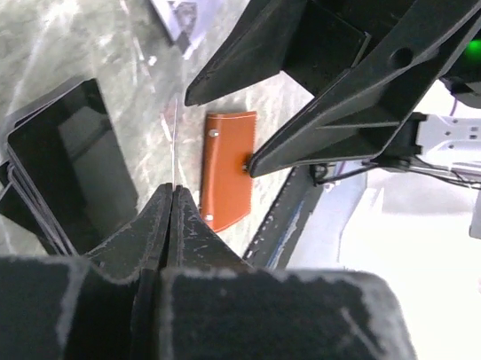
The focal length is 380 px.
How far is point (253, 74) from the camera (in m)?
0.228
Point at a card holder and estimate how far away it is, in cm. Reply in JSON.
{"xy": [230, 129], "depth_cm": 33.3}
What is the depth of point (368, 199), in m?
0.994
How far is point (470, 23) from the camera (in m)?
0.155
